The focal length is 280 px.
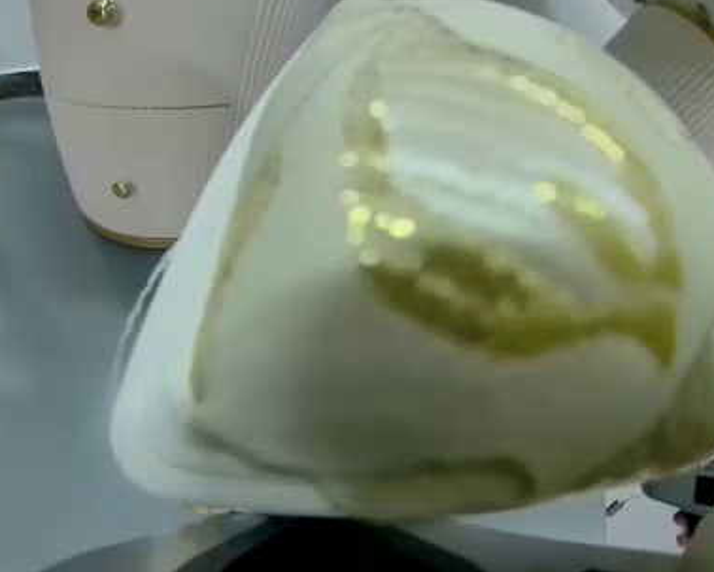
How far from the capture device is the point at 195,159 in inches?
13.55

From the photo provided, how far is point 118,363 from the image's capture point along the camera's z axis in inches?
11.83

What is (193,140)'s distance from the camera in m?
0.324

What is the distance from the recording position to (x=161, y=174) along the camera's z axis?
344 millimetres
